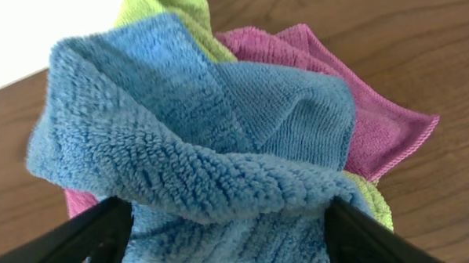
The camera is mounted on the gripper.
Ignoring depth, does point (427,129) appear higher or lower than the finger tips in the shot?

higher

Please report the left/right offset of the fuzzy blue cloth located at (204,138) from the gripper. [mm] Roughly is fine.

11 millimetres to the left

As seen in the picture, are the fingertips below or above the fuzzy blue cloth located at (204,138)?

below

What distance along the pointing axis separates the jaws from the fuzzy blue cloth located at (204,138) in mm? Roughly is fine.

36 millimetres

